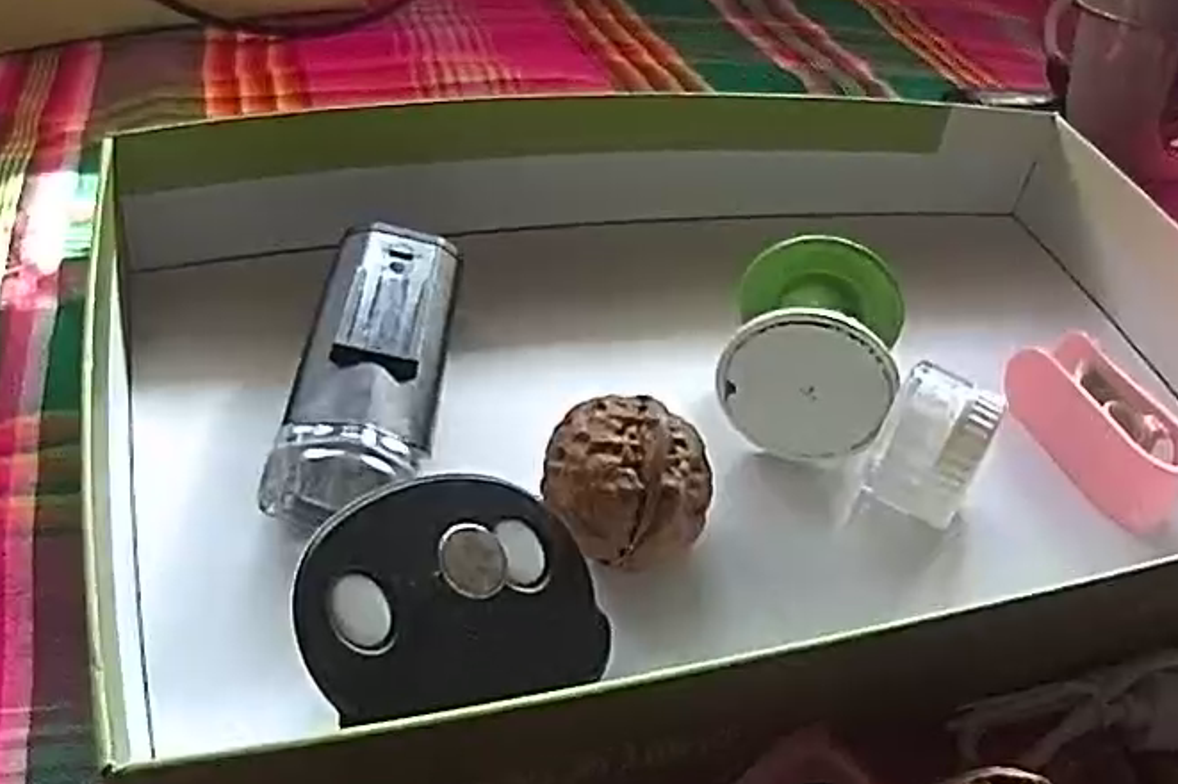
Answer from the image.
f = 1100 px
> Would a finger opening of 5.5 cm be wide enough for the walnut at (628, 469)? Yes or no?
Yes
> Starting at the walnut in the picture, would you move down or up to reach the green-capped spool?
Up
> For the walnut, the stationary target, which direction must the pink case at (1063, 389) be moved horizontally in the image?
Left
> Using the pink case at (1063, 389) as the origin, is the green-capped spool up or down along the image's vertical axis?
Up
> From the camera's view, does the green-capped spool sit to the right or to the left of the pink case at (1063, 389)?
Left
